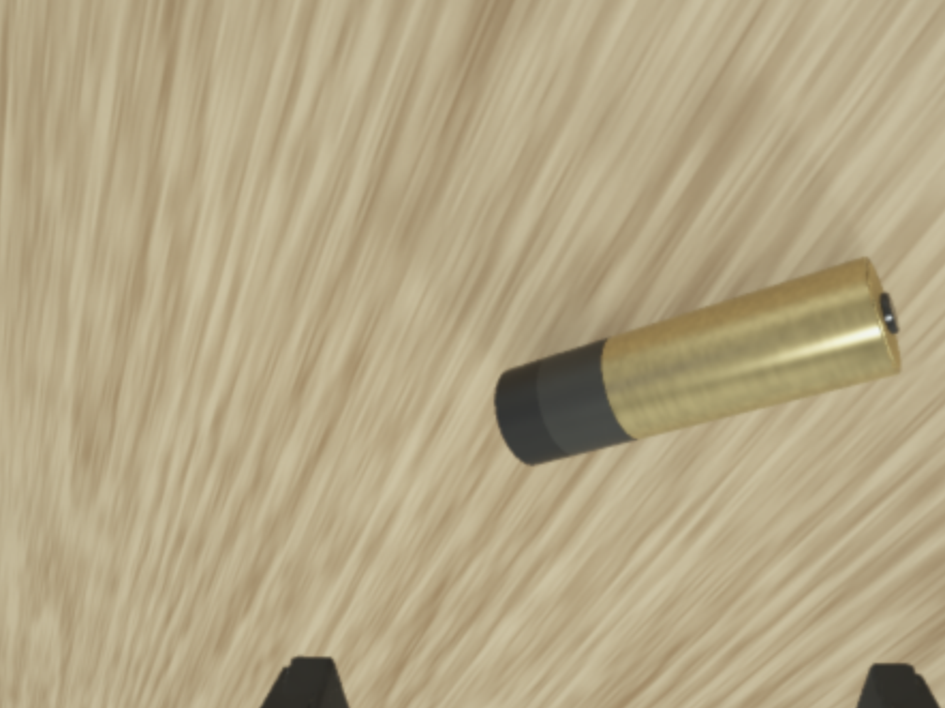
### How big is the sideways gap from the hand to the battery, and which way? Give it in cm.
1.5 right

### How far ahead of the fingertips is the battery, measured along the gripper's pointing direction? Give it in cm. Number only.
3.5

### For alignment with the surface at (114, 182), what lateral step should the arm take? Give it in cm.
9.5 left

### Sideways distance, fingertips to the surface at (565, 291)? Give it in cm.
0.7 left

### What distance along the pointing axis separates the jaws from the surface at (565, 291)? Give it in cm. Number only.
5.9

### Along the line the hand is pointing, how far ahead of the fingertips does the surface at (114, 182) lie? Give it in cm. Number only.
8.3

